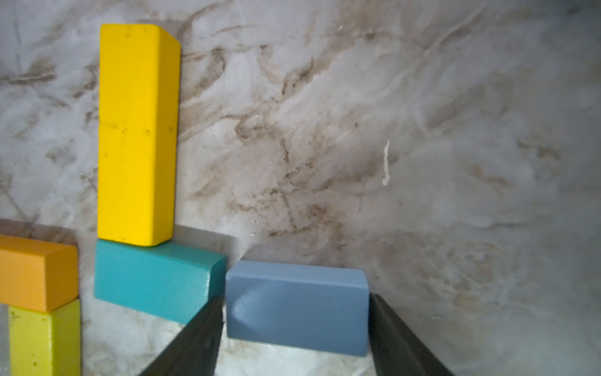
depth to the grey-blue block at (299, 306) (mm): 85
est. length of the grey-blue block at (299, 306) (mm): 58
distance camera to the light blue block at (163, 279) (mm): 95
